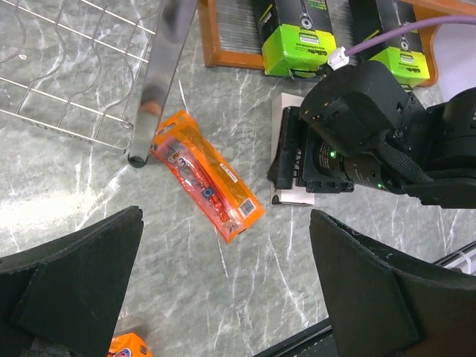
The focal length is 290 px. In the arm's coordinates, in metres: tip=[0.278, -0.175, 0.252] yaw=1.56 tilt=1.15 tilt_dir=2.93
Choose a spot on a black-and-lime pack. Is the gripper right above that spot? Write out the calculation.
Black-and-lime pack: pixel (294, 29)
Spot straight below the gripper: (154, 233)
Offset right in the image: about 0.154 m
Offset up in the image: about 0.282 m
Image right, in the arm's axes = (cos(yaw), sin(yaw)) = (cos(1.56), sin(1.56)) = (0.011, 1.000)
Image up, in the arm's axes = (-sin(yaw), cos(yaw)) = (-1.000, 0.011)
Move = offset right * image right + offset up * image up = 0.154 * (0.011, 1.000) + 0.282 * (-1.000, 0.011) = (-0.280, 0.157) m
Goal = tip + move = (0.278, -0.175) + (-0.280, 0.157) = (-0.002, -0.018) m
Distance to move = sqrt((-0.280)^2 + 0.157^2) = 0.321 m
Lined up (within 0.02 m)? 0.321 >= 0.02, so no
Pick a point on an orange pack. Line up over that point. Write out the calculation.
Orange pack: pixel (201, 169)
Spot straight below the gripper: (154, 233)
Offset right in the image: about 0.048 m
Offset up in the image: about 0.082 m
Image right, in the arm's axes = (cos(yaw), sin(yaw)) = (cos(1.56), sin(1.56)) = (0.011, 1.000)
Image up, in the arm's axes = (-sin(yaw), cos(yaw)) = (-1.000, 0.011)
Move = offset right * image right + offset up * image up = 0.048 * (0.011, 1.000) + 0.082 * (-1.000, 0.011) = (-0.081, 0.049) m
Goal = tip + move = (0.278, -0.175) + (-0.081, 0.049) = (0.197, -0.126) m
Distance to move = sqrt((-0.081)^2 + 0.049^2) = 0.095 m
Lined up before the move (within 0.02 m)? 0.095 >= 0.02, so no
